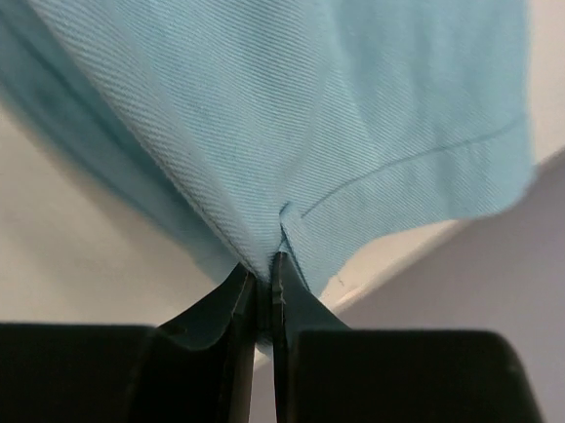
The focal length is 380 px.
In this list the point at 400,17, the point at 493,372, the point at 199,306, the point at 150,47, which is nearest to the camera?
the point at 493,372

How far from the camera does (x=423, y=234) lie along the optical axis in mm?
279

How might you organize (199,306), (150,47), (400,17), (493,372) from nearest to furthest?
(493,372), (199,306), (150,47), (400,17)

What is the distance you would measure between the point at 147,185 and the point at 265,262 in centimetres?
7.6

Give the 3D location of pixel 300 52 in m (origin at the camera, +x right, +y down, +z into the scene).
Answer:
(0.006, -0.058, 0.138)

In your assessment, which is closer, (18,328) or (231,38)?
(18,328)

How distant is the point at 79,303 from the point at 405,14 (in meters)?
0.20

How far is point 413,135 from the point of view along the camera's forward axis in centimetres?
16.8

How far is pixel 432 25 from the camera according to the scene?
15.9 centimetres

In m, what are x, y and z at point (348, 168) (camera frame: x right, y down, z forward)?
(0.028, -0.018, 0.164)

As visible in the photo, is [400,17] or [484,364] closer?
[484,364]

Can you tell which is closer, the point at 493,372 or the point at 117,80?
the point at 493,372

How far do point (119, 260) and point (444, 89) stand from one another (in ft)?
0.57

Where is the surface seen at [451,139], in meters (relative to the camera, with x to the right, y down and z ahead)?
(0.077, -0.033, 0.174)

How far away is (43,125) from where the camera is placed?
14.8 centimetres

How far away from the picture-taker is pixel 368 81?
157 mm

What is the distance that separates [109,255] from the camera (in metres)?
0.19

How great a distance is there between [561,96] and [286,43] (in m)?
0.24

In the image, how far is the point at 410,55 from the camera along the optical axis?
0.524 ft

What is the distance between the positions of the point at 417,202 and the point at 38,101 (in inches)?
6.45

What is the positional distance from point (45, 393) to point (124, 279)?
0.586 ft

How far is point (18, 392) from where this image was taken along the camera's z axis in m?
0.03

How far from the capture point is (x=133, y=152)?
0.524 feet
